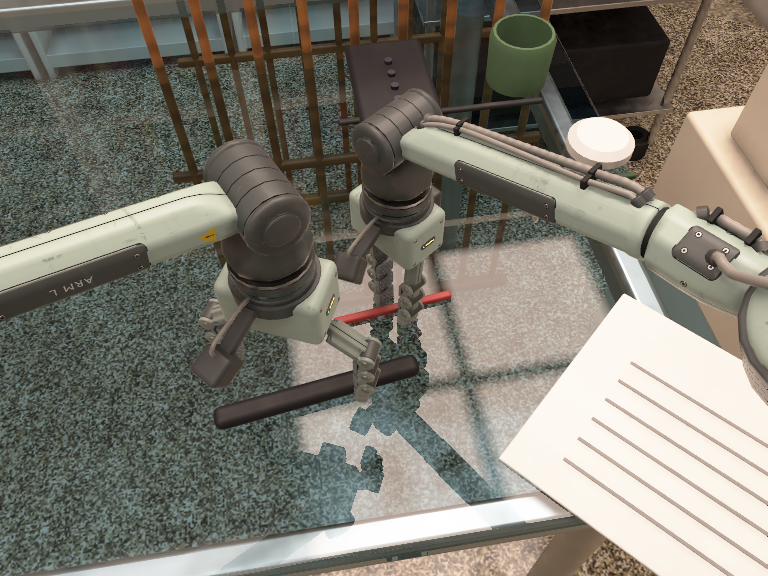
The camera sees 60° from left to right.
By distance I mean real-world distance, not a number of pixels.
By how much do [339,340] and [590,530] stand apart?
1.885ft

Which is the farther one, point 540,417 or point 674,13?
point 674,13

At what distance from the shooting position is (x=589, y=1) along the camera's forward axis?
155.3 cm

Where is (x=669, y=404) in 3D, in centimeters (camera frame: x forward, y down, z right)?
(69.1, 12.1, 29.6)

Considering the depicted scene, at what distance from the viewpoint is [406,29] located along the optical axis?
1051 millimetres

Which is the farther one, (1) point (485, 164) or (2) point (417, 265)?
(2) point (417, 265)

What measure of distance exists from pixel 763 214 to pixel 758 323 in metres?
0.767

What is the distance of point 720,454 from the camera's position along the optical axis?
2.163ft

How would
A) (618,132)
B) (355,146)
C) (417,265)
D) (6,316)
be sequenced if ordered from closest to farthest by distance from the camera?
1. (6,316)
2. (355,146)
3. (417,265)
4. (618,132)

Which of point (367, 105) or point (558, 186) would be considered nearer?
point (558, 186)

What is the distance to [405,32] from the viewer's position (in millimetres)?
1054

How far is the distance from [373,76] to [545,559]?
837 millimetres

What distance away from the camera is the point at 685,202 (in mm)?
1176

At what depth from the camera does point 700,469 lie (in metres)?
0.651

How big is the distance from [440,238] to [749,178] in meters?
0.666

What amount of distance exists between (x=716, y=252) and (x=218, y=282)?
0.333 m

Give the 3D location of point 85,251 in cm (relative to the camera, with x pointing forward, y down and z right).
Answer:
(36.8, -2.0, -16.5)

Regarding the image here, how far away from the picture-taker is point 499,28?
3.186 feet

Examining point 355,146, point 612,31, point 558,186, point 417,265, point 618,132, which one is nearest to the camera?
point 558,186

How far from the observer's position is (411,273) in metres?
0.668

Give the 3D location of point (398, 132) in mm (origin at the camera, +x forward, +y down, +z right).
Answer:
(527, -123, 11)

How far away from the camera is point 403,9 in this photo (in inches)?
40.21

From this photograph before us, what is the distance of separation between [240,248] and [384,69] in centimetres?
63.2
